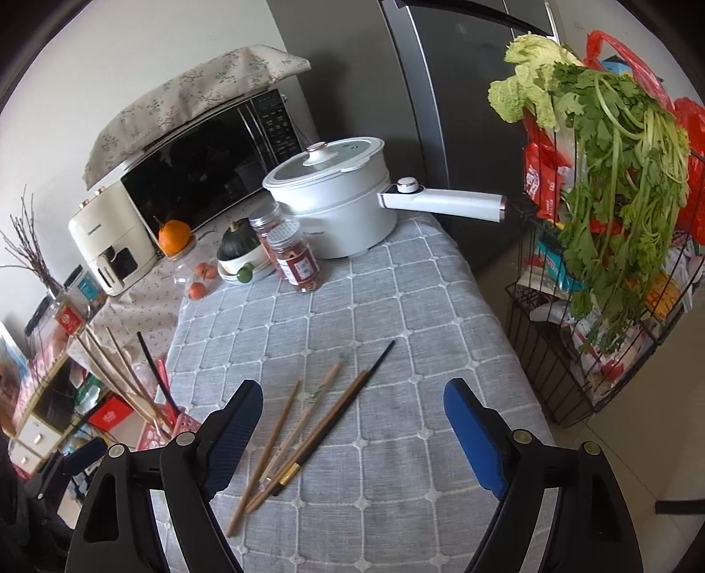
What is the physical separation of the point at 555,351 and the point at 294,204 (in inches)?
19.89

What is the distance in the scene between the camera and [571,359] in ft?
1.083

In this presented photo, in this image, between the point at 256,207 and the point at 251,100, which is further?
the point at 256,207

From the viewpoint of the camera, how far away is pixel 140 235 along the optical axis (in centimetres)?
56.8

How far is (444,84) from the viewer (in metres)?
0.374

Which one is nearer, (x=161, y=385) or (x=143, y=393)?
(x=161, y=385)

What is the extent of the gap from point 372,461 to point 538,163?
0.415 meters

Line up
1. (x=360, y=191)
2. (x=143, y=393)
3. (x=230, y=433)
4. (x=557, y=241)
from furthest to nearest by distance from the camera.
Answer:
(x=360, y=191) → (x=557, y=241) → (x=143, y=393) → (x=230, y=433)

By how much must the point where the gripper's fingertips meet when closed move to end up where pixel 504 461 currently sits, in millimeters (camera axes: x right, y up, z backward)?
(43, -8, 67)

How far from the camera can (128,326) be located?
60.4 cm

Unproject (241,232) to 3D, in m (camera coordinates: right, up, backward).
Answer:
(-0.230, 0.158, -0.502)

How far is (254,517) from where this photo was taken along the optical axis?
231 millimetres

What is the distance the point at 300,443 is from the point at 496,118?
2.578ft

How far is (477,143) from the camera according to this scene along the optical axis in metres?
0.499

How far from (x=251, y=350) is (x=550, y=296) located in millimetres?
506

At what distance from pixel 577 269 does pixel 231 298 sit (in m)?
0.571

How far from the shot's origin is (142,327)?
2.088ft

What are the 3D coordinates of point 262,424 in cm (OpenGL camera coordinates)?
(-12.1, -15.0, -31.9)

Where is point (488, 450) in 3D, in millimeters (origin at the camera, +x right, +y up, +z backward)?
(42, -44, -70)

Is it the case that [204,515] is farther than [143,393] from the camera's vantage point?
No

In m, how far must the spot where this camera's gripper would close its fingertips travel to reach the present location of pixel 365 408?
0.190

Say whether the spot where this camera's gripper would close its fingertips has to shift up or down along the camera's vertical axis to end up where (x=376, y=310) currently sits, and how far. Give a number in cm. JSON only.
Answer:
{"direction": "up", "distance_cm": 3.6}

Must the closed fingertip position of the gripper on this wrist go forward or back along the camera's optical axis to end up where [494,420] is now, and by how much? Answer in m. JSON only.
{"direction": "back", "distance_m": 0.050}

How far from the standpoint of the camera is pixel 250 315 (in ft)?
1.555

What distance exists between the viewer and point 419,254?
45.6cm

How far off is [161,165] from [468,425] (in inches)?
28.21

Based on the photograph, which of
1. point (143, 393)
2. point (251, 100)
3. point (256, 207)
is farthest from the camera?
point (256, 207)
